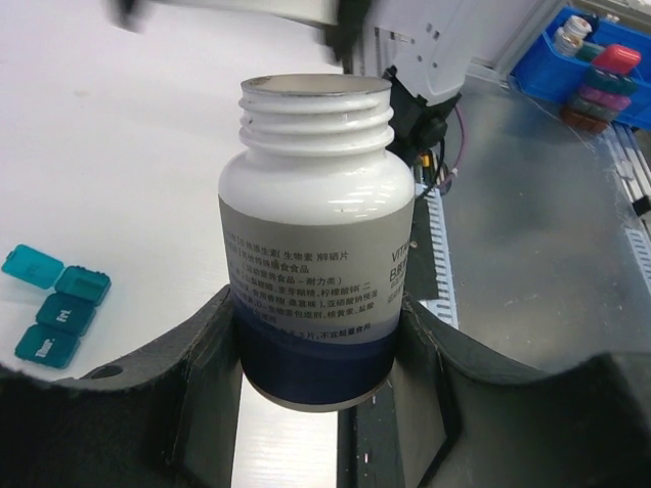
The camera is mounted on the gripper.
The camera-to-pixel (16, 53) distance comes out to 18.7 inches.
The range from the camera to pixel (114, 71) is 19.8 inches.
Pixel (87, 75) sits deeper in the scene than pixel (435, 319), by 15.0 inches.
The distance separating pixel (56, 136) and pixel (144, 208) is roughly 5.1 inches.
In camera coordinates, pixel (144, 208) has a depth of 16.9 inches.
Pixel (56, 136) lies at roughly 17.3 inches from the camera.
